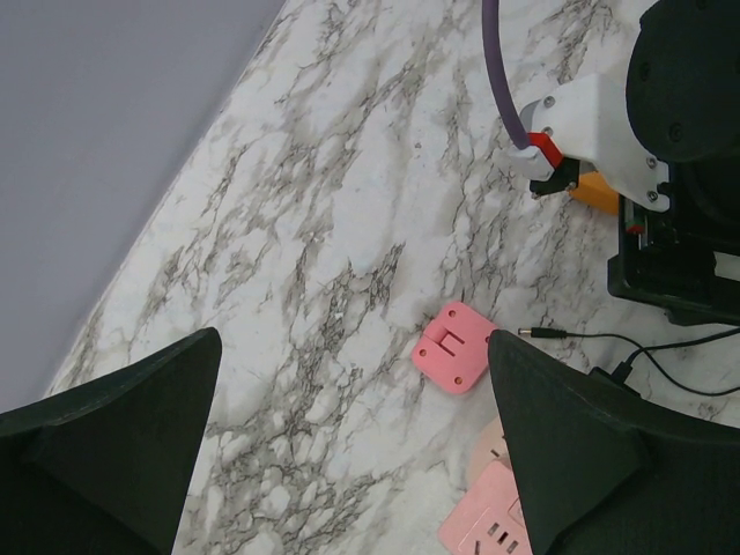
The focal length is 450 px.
[request] What's the range from the camera to point [106, 78] (cm)?
[reply] It's about 48 cm away.
[request] If I'm looking through this camera, how far away is point [548, 36] (cm)?
[reply] The depth is 43 cm.
[request] What's the camera depth reading for point [295, 345] (cm)?
[reply] About 44 cm from the camera.
[request] Give the depth of point [508, 406] relative to the camera. (in cm)
[reply] It's roughly 13 cm from the lens.
[request] Report the depth value at point [688, 158]. (in cm)
[reply] 15 cm or so.
[request] For the log: distance between point [295, 345] and point [688, 158] (cm)?
[reply] Approximately 36 cm.
[request] Please tell me the depth of point [378, 204] as seen from the camera. (in cm)
[reply] Estimated at 45 cm.
[request] Estimate depth: point [87, 37]. (in cm)
[reply] Somewhere near 45 cm.
